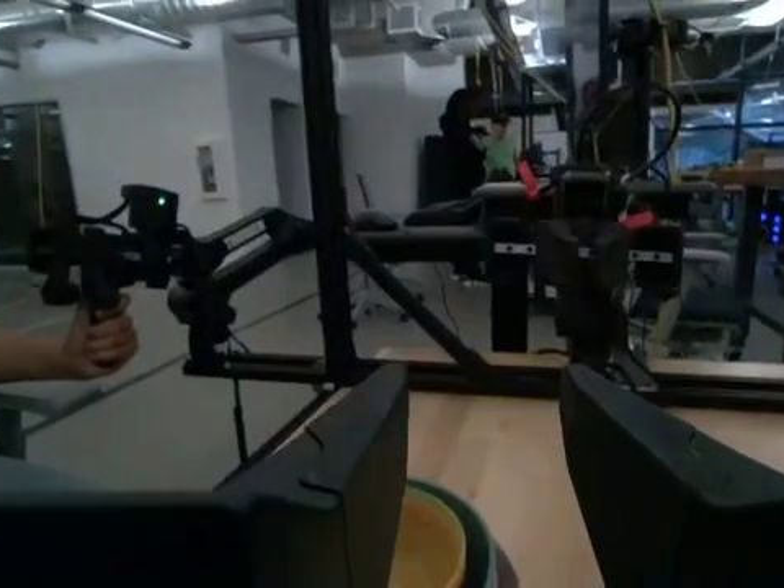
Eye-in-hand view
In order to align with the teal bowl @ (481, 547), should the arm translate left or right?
right
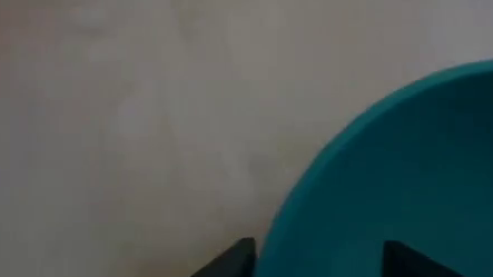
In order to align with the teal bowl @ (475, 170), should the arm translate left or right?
right
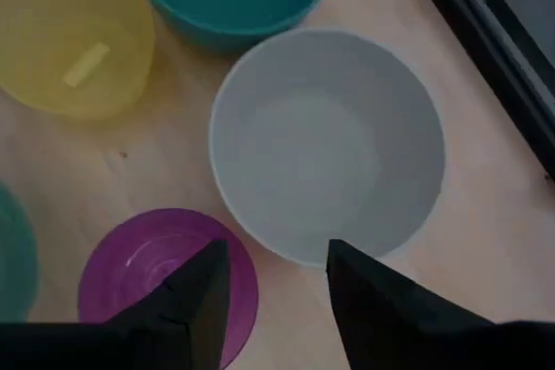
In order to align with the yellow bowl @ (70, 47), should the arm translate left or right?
left
